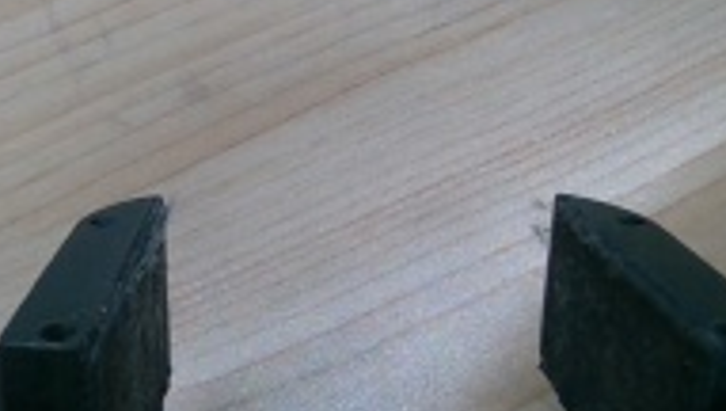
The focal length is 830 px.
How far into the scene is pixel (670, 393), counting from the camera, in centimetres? 7.8 cm
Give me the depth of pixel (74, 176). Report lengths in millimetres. 151 mm
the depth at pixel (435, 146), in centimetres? 15.7 cm
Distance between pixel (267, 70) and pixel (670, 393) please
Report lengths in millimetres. 108 mm
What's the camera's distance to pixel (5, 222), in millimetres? 146 mm
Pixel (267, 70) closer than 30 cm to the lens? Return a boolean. true
